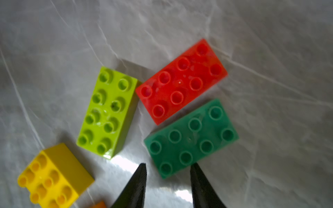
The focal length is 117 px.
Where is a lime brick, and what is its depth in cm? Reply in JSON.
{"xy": [107, 112], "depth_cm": 9.3}
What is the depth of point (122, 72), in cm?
11.1
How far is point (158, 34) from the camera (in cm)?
10.8
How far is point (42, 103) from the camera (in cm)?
11.9
